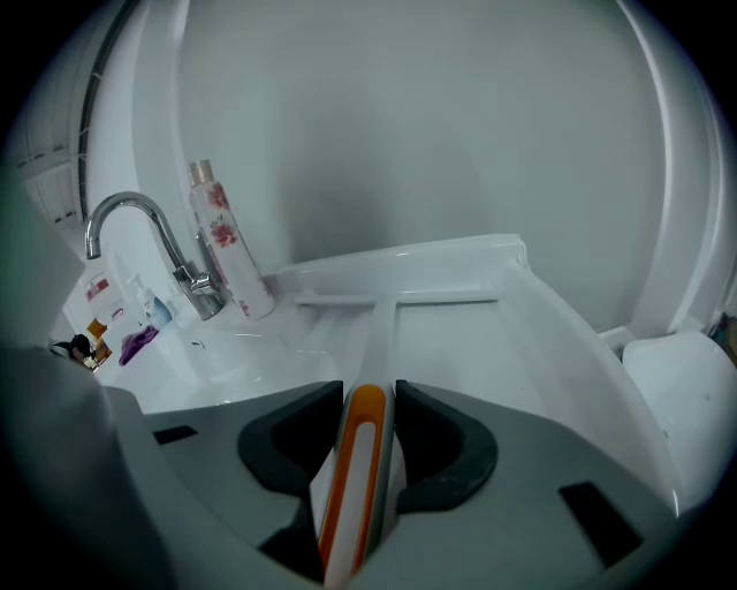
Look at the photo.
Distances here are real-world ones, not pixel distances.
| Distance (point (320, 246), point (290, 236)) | 8 centimeters |
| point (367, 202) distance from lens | 31 centimeters |
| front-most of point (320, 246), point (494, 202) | Point (494, 202) |
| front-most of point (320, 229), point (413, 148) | Point (413, 148) |
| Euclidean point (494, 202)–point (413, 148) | 18 centimeters |
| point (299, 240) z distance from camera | 38 centimeters |
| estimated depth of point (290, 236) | 38 centimeters |
